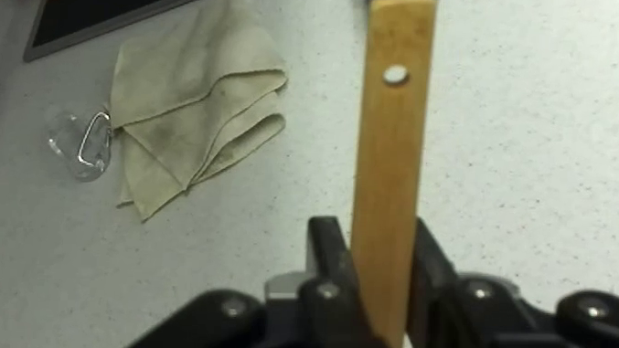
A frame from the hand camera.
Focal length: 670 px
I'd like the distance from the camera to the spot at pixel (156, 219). The camera is 47.4 cm from the spot at pixel (156, 219).
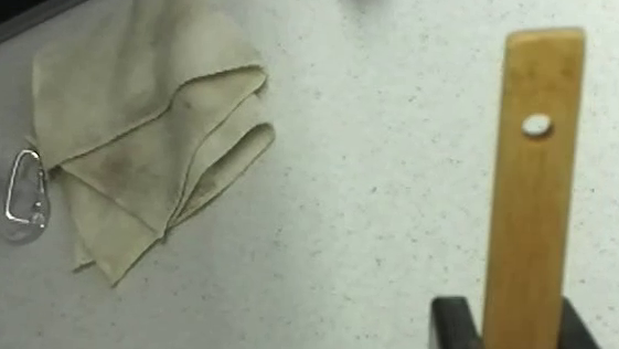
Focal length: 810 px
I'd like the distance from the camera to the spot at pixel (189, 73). The camera is 47.8 cm from the spot at pixel (189, 73).
